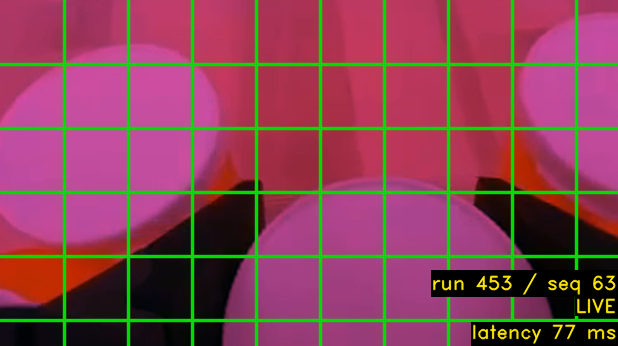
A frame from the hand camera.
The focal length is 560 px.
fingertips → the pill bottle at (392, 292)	1.7 inches.
